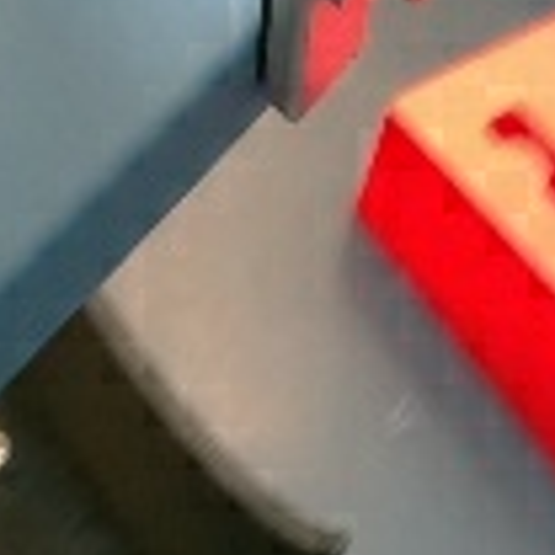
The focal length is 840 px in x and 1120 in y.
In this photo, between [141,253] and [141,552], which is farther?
[141,253]

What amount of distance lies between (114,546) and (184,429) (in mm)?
51

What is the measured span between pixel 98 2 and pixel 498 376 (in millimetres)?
260

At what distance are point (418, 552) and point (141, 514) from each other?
10.0 cm

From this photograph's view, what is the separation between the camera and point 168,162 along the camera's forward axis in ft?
0.40

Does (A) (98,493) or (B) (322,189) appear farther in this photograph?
(B) (322,189)

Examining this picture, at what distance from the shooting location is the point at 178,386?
310mm

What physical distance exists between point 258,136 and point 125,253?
0.28 metres

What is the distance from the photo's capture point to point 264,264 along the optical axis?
13.94 inches

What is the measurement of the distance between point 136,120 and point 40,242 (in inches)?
0.76

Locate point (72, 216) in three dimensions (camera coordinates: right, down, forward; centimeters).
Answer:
(-2.7, -0.6, 10.9)

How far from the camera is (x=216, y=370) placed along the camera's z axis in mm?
319

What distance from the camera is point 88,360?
0.25 m

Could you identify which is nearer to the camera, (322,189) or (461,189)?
(461,189)

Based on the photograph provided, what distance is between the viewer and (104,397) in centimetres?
25.2

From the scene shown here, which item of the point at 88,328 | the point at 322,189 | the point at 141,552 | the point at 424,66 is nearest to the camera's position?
the point at 88,328

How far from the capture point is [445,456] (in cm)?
32.8

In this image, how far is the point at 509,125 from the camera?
0.37 meters

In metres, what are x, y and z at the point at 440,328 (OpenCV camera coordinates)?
(0.066, 0.015, 0.363)

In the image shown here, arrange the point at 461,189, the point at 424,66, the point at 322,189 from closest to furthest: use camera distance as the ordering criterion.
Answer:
the point at 461,189, the point at 322,189, the point at 424,66

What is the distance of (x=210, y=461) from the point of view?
22.8cm

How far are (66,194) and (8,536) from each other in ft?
0.56

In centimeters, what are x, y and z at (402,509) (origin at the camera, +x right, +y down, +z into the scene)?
(4.3, 6.0, 31.1)
